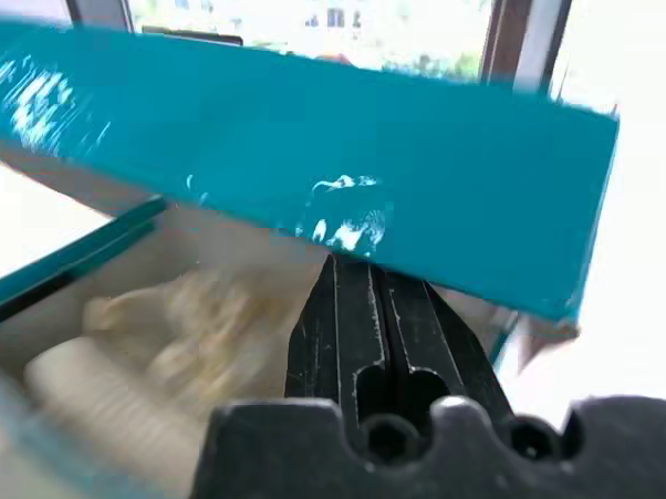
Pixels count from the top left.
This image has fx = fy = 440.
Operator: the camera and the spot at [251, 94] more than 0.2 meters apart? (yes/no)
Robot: No.
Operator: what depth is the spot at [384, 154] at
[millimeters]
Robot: 92 millimeters.
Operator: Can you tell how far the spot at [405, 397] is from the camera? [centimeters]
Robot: 6.6 centimeters.
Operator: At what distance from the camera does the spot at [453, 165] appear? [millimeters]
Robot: 87 millimeters.
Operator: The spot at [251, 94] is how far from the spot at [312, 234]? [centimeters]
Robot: 4.5 centimeters.
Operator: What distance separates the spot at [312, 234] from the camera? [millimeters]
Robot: 87 millimeters.
